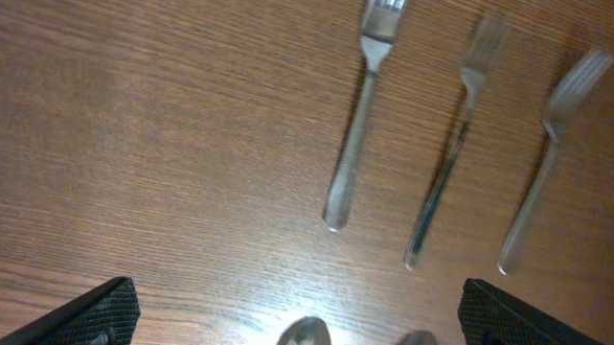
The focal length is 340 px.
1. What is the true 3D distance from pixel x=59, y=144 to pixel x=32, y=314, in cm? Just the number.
12.0
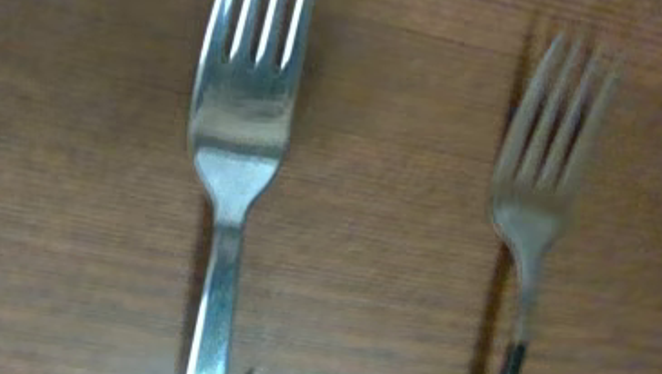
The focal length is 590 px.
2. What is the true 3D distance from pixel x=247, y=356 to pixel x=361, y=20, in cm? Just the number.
9.4
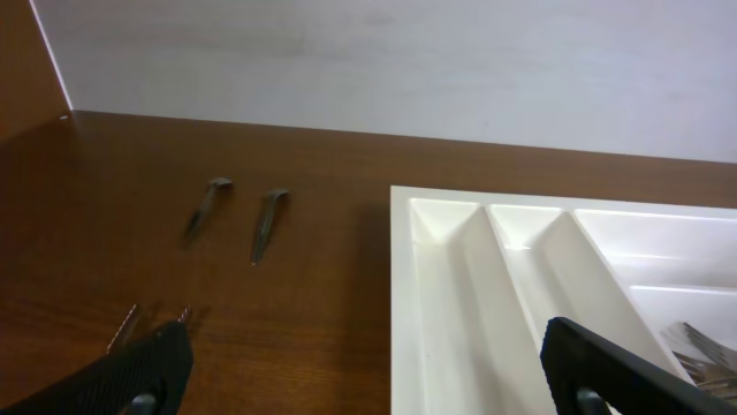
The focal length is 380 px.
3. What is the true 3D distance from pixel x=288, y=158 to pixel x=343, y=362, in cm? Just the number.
33.2
